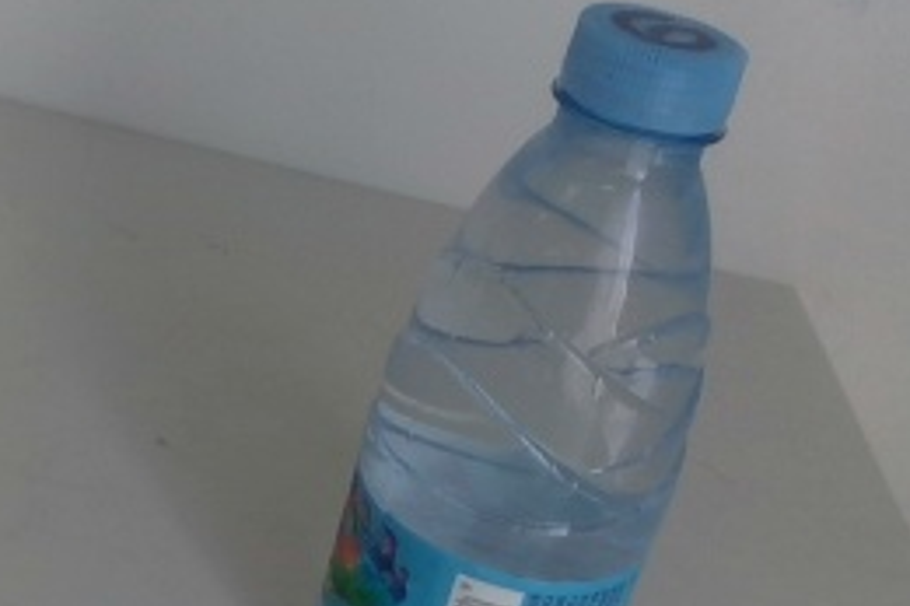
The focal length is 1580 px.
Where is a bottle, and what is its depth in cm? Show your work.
Location: (540, 383)
Edge pixels: (397, 344), (683, 439)
Span in pixels = sqrt((683 - 397)^2 + (439 - 344)^2) = 301 px
Real span ≈ 5.8 cm
Distance = focal length * real span / span in pixels = 1580 * 5.8 / 301 = 30.4 cm
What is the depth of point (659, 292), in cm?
28.6
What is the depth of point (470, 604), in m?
0.31
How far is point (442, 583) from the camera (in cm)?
31.2
